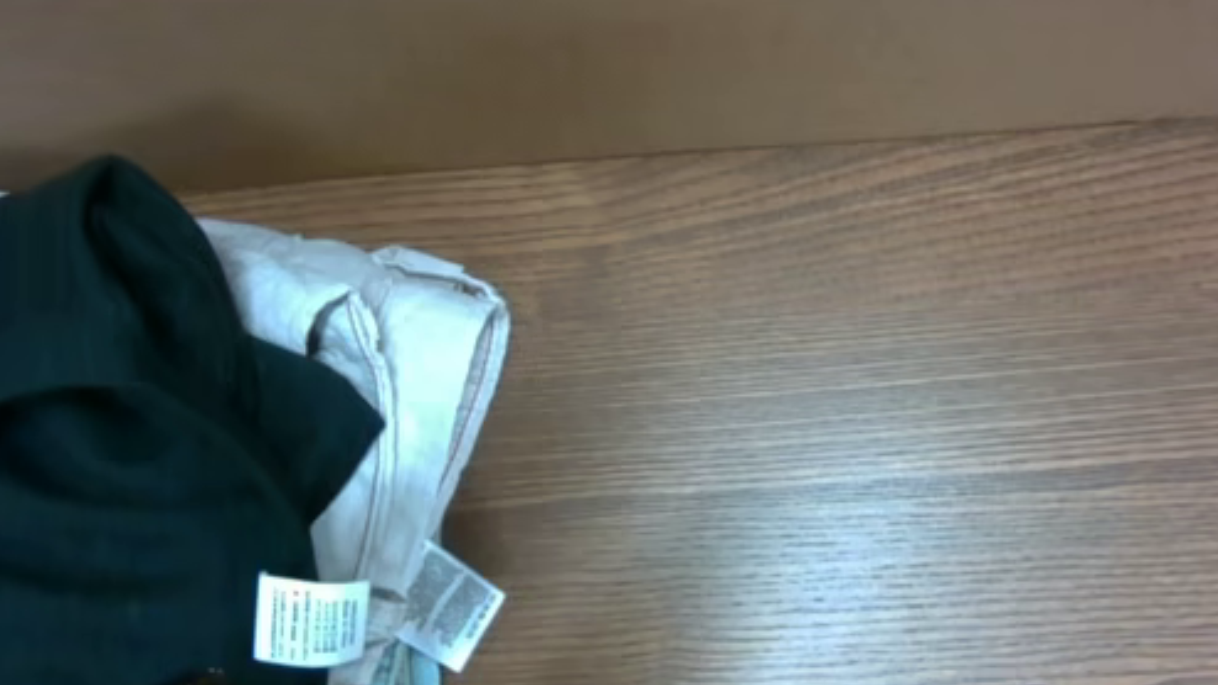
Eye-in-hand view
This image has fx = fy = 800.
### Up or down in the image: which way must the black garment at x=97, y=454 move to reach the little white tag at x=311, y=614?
down

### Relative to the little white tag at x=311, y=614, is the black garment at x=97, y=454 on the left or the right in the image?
left

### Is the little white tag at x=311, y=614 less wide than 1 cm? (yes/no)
no

